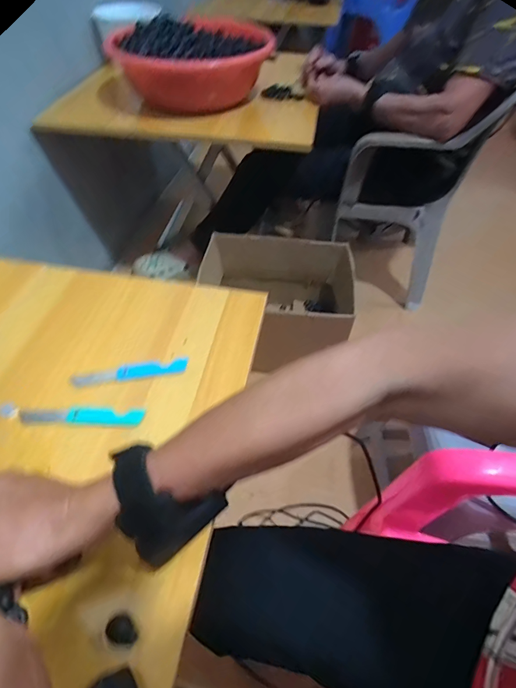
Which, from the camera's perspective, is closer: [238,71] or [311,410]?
[311,410]

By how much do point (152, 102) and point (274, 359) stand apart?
25.10 inches

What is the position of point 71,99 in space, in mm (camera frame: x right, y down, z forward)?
(-416, -548, 851)

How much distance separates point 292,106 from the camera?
2.904 ft

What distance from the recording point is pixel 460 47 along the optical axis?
2.243 ft

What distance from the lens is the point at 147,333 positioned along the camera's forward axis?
17.39 inches

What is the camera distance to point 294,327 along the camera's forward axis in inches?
33.37

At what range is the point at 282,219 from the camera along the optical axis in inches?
52.98

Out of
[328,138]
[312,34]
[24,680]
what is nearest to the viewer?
[24,680]

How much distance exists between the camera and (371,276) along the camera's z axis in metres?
1.21

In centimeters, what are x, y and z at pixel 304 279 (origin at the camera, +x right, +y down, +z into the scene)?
(13.0, -18.1, 107.0)

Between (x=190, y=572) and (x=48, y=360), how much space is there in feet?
0.88

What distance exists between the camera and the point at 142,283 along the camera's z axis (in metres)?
0.48

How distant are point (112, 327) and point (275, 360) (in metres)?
0.54

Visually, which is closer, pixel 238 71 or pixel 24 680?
pixel 24 680

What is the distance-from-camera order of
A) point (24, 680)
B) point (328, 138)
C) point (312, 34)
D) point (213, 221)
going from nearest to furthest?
point (24, 680), point (328, 138), point (213, 221), point (312, 34)

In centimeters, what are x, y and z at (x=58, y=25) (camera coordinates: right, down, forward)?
(-59.5, -95.1, 113.3)

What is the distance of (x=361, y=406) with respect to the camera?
8.63 inches

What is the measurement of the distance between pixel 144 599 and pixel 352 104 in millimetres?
923

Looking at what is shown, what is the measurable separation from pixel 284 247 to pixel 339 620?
0.82 m

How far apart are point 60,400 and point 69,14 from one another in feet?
4.40

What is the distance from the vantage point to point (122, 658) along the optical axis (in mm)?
250

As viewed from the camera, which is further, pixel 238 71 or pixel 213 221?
pixel 213 221
